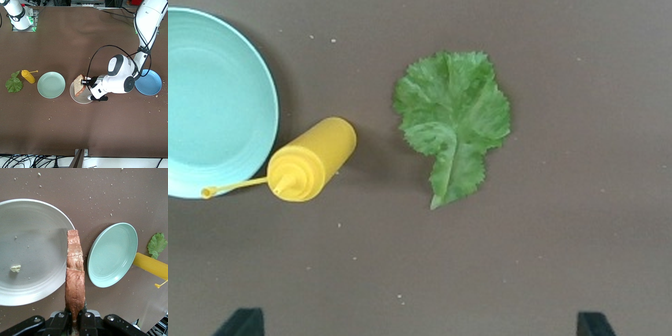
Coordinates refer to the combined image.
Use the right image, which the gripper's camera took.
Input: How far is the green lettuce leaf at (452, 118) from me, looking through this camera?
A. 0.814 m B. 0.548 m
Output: B
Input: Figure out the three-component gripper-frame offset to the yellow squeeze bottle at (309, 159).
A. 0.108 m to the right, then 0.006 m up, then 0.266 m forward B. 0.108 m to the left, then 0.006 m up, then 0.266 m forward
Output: B
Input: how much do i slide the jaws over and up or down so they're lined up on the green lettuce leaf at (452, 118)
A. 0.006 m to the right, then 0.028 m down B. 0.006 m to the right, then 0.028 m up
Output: B
